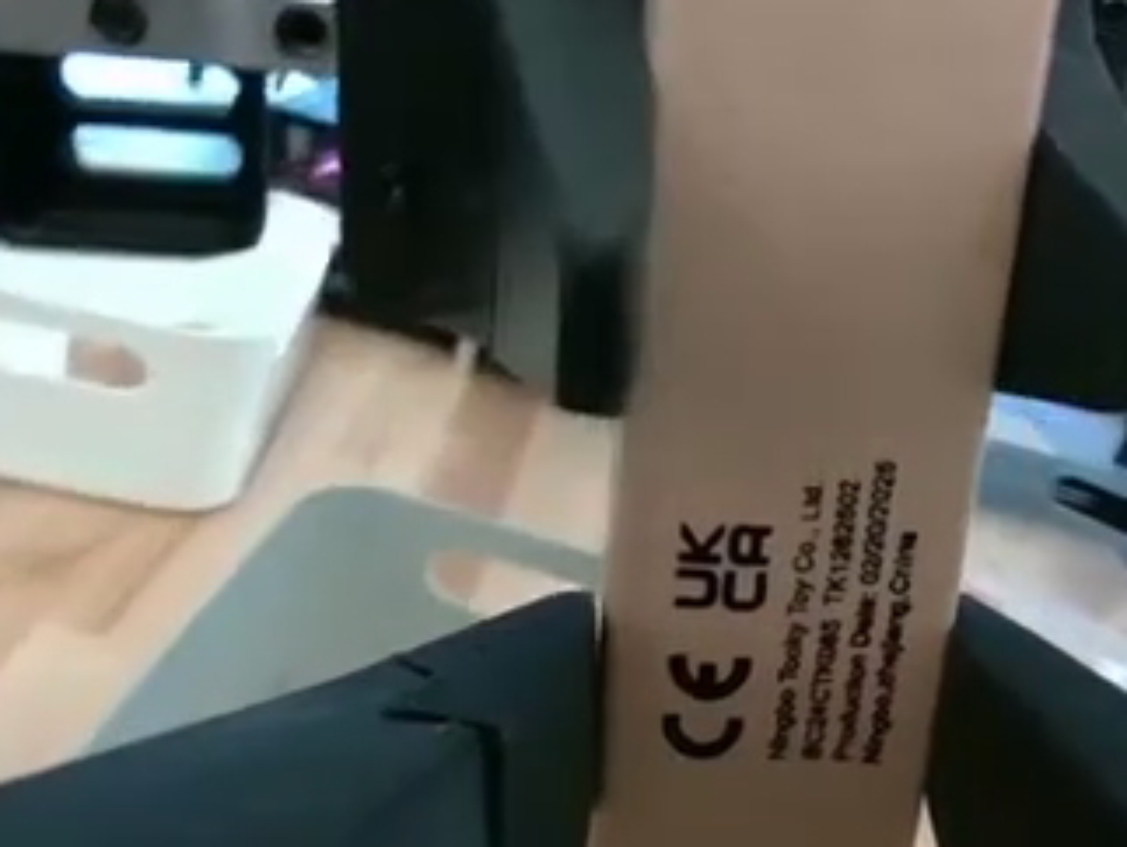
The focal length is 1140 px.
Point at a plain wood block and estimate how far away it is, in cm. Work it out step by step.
Pixel: (831, 341)
Edges: (622, 441), (970, 479)
Apparent size = sqrt((970 - 622)**2 + (479 - 441)**2) = 350 px
Real size ~ 3.2 cm
Distance from the camera = focal length * real size / apparent size = 1140 * 3.2 / 350 = 10.4 cm
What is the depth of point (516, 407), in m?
0.630
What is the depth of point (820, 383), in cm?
10.2
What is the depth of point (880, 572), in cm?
10.4
